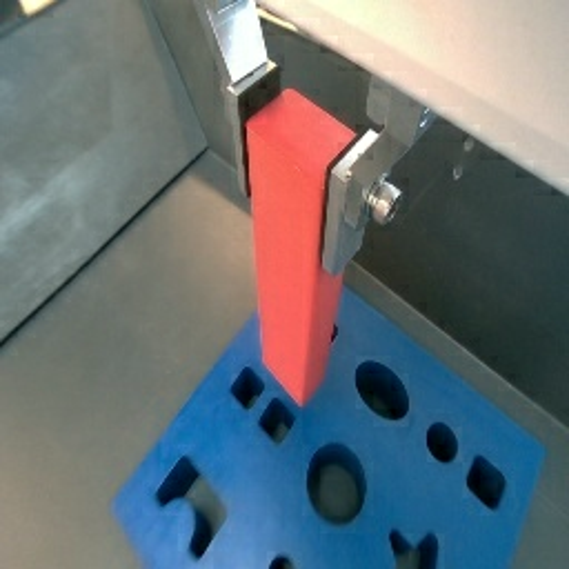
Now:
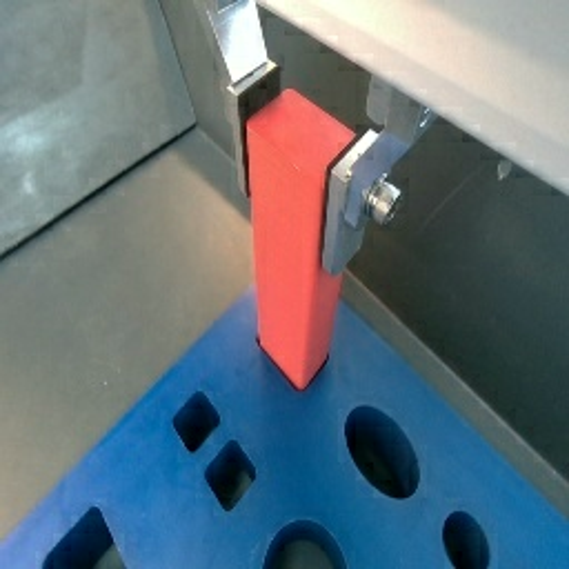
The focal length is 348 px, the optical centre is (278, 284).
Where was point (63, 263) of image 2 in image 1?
[115, 283]
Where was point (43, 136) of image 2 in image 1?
[86, 179]
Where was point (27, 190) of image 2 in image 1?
[79, 226]
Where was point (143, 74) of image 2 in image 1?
[160, 111]
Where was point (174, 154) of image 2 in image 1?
[192, 176]
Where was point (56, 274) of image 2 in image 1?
[111, 293]
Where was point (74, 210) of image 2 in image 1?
[116, 237]
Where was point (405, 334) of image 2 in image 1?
[395, 303]
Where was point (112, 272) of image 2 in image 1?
[156, 285]
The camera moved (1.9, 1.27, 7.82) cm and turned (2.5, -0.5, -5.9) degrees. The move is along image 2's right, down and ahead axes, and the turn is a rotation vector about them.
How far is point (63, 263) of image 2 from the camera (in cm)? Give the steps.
Match in image 1: (115, 283)
Lens distortion: small
Corrected for the turn = (115, 283) rotated by (-2.5, 0.5, 5.9) degrees = (119, 282)
Shift in x = 119 - 63 = 56 px
Pixels from centre = 119 - 278 = -159 px
Depth = (focal length · move right - pixels from centre · move ahead) / shift = (348 · 1.9 - (-159) · 7.82) / 56 = (661.2 - (-1243.38)) / 56 = 1904.58 / 56 = 34.0 cm
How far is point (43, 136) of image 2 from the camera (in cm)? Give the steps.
Match in image 1: (86, 179)
Lens distortion: small, but non-square pixels can throw off triangulation
Depth ≈ 35.9 cm
